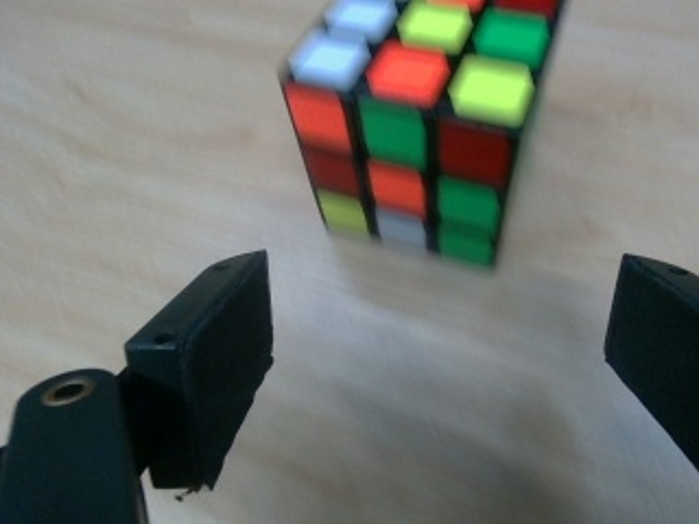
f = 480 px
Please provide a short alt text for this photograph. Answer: A slightly blurred, scrambled puzzle cube rests on a pale surface in front of the open black jaws of a gripper.
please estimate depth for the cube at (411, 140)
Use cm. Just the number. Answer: 10.6
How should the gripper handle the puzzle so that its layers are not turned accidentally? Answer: It should grip two opposite faces squarely with gentle, even pressure and avoid twisting.
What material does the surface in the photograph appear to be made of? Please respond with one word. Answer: Wood
